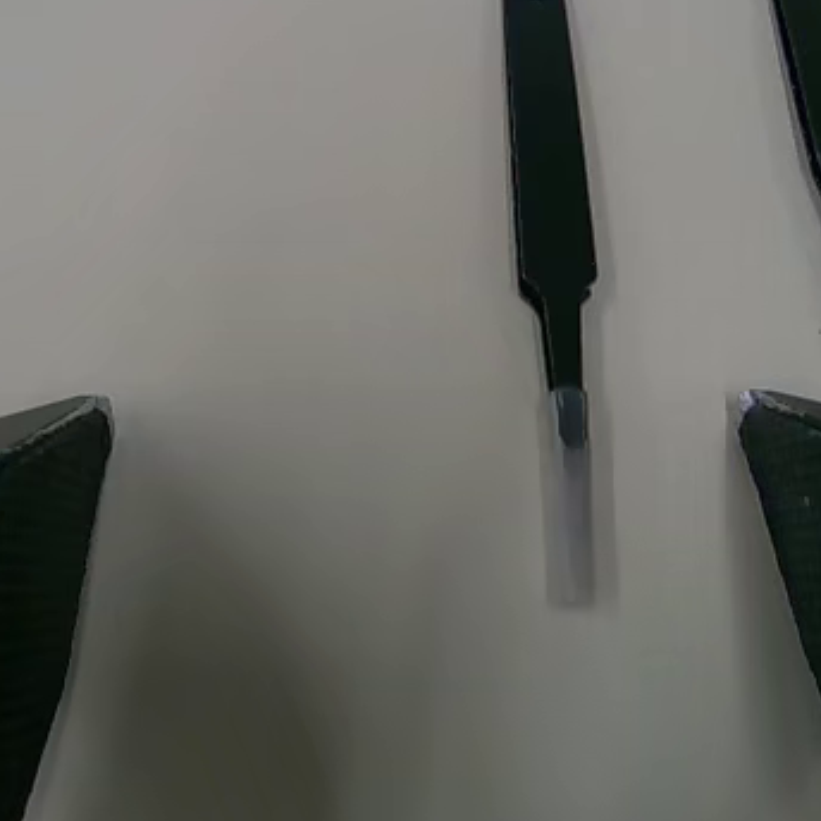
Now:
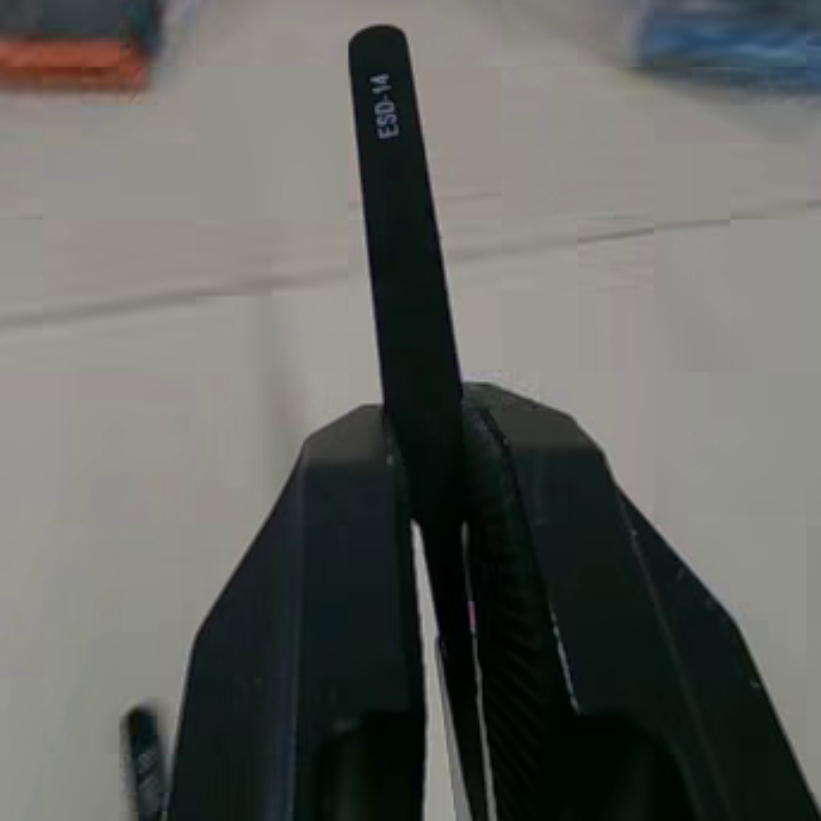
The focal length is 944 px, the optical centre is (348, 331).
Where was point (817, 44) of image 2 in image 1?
out of view
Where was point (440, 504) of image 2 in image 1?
on the gripper
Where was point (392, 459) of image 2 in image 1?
on the gripper
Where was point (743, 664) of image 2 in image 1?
on the gripper
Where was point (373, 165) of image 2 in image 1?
on the gripper
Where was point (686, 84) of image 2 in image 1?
out of view
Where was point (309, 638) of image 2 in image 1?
on the gripper
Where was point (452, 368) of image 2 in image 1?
on the gripper
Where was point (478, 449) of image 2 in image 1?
on the gripper
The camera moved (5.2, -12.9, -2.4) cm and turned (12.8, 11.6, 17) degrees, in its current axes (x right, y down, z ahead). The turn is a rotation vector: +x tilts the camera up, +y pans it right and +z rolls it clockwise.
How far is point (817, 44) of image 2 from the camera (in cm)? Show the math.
Match in image 1: out of view, so can't triangulate
Estimated depth ≈ 33.3 cm
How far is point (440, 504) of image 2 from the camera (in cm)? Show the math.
Match in image 1: it moves with the camera, so can't triangulate
Estimated depth ≈ 8.9 cm
